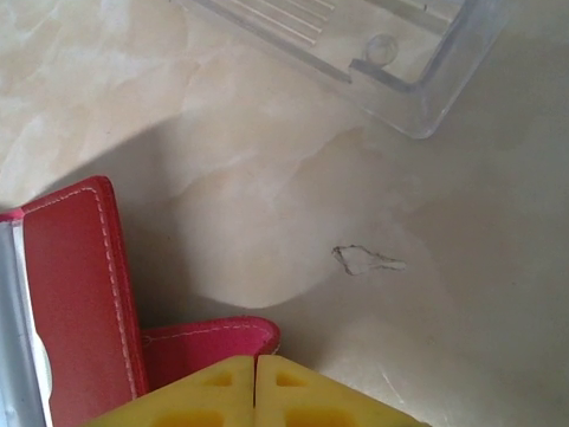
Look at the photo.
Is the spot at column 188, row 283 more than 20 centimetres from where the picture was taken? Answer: No
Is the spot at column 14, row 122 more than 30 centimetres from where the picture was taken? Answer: No
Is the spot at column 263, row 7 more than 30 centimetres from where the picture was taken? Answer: No
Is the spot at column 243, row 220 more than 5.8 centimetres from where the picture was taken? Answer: Yes
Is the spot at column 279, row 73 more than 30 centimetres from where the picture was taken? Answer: No
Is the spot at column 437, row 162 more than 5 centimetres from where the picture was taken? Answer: Yes
